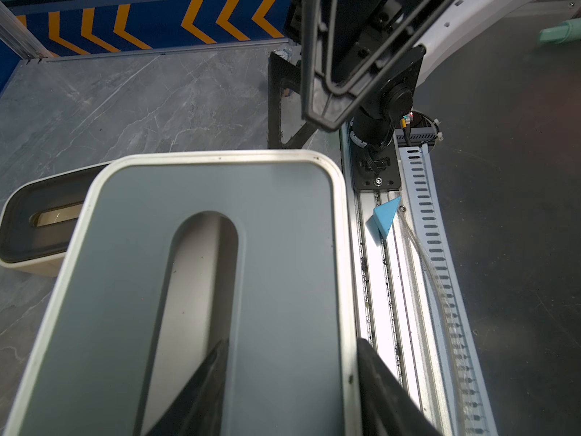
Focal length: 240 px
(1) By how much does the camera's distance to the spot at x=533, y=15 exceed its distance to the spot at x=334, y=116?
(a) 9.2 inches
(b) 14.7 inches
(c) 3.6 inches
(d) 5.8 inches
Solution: (b) 14.7 inches
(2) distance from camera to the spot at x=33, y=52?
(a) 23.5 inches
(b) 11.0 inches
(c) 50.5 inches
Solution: (a) 23.5 inches
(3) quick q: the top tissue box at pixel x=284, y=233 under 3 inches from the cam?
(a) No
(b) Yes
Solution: (a) No
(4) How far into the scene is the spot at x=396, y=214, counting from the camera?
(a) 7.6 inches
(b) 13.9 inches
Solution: (b) 13.9 inches
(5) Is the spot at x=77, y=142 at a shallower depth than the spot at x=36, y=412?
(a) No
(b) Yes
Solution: (a) No
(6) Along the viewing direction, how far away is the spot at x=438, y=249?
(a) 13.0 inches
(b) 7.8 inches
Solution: (a) 13.0 inches
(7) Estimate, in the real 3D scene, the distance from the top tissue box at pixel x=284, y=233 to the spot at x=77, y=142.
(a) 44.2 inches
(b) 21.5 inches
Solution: (b) 21.5 inches
